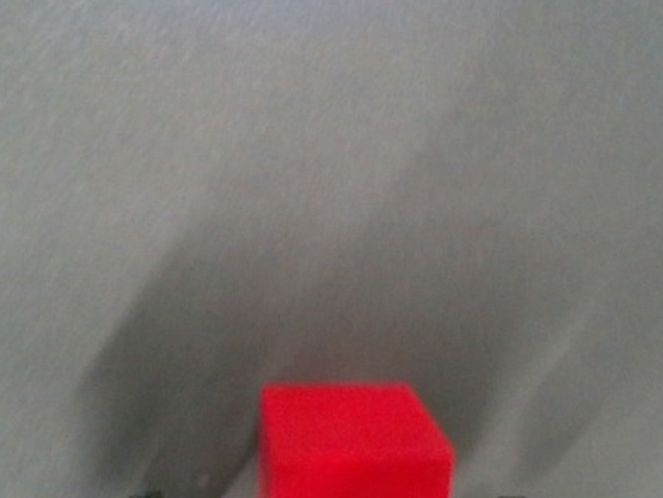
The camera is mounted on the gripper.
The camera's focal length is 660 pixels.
the spot at pixel <251, 478> depth ... 15.5 cm.
Euclidean distance the spot at pixel <128, 416> to the spot at pixel <236, 16> ... 9.0 cm.
straight-line distance the spot at pixel <172, 260> to the spot at pixel <183, 393> ... 3.1 cm.
the spot at pixel <534, 331> ↔ the spot at pixel <251, 478> distance ... 7.8 cm.
the spot at pixel <183, 393> distance to camera ... 14.9 cm.
